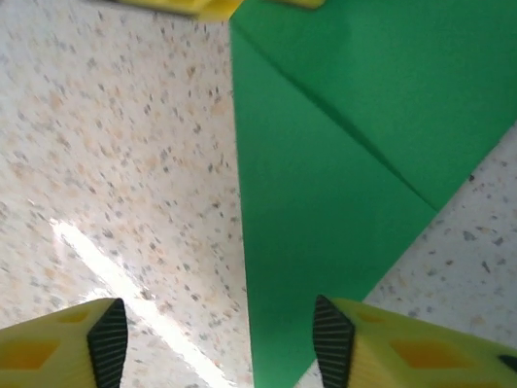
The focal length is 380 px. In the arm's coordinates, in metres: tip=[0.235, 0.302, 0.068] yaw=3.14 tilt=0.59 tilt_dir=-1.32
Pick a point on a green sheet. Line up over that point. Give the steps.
Green sheet: pixel (374, 96)
Spot straight below the gripper: (246, 279)
Offset right in the picture ≈ 0.047 m
Offset up in the picture ≈ 0.064 m
Picture right, in the arm's axes = (cos(yaw), sin(yaw)) = (cos(3.14), sin(3.14)) = (-1.000, 0.002)
Picture up, in the arm's axes = (-sin(yaw), cos(yaw)) = (-0.002, -1.000)
Move = offset right * picture right + offset up * picture up = 0.047 * (-1.000, 0.002) + 0.064 * (-0.002, -1.000) = (-0.047, -0.064) m
New position = tip + move = (0.235, 0.302) + (-0.047, -0.064) = (0.188, 0.238) m
Length of the move = sqrt((-0.047)^2 + (-0.064)^2) = 0.079 m
Lined up to begin with (within 0.02 m)? 0.079 >= 0.02, so no
